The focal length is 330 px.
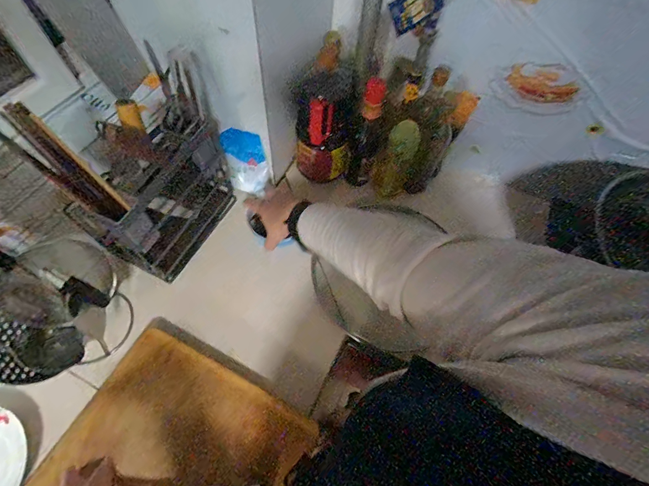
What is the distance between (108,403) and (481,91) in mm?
917

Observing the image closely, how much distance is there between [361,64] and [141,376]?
2.253 ft

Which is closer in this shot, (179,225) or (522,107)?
(179,225)

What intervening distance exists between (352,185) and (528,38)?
41.1 cm

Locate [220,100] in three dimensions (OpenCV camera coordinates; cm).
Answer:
(-19.4, -26.5, 61.0)

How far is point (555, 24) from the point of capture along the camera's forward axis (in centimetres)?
49.6

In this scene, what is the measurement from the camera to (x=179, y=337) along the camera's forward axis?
595 mm

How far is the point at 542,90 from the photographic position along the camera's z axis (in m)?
0.61

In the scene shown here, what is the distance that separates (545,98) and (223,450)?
850mm

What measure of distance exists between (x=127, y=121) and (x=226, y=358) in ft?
1.35

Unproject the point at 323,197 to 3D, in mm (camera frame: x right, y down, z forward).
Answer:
(-2, -110, 800)

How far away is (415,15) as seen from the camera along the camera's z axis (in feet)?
1.76

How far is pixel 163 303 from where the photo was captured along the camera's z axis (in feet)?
2.43

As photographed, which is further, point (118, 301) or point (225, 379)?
point (118, 301)

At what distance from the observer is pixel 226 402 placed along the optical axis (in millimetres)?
540

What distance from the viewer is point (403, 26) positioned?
0.55 m

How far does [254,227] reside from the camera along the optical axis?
656 mm

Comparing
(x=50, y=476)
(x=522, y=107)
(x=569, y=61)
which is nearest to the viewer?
(x=50, y=476)

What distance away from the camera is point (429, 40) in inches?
23.17

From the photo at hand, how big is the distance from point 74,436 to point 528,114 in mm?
1007

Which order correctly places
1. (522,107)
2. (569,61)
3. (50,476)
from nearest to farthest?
(50,476), (569,61), (522,107)

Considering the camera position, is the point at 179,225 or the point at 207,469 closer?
the point at 207,469

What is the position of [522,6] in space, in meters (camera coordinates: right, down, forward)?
(0.313, -0.375, 0.519)
